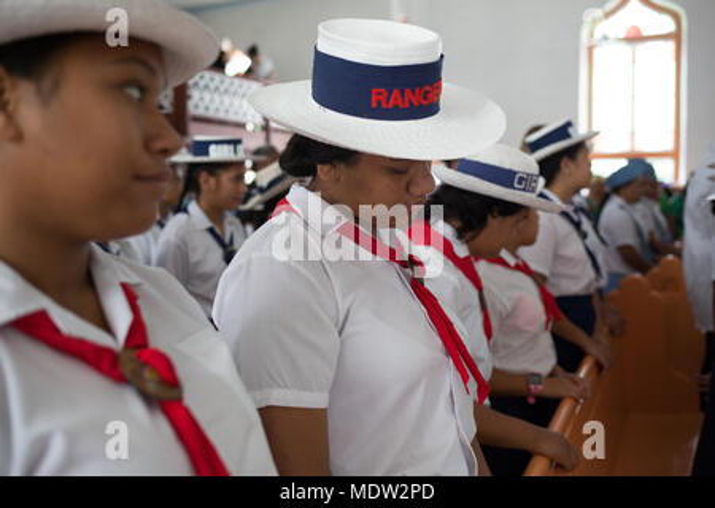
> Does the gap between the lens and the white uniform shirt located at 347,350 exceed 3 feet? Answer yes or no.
Yes.
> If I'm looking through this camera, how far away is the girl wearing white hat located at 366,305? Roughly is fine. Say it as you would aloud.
Five feet.
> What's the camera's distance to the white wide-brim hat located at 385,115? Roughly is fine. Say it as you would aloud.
Five feet.
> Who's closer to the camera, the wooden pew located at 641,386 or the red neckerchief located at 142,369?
The red neckerchief.
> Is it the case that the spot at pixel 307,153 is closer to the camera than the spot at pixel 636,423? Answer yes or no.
Yes.
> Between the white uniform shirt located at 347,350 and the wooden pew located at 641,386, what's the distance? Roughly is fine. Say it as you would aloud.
Eight feet.
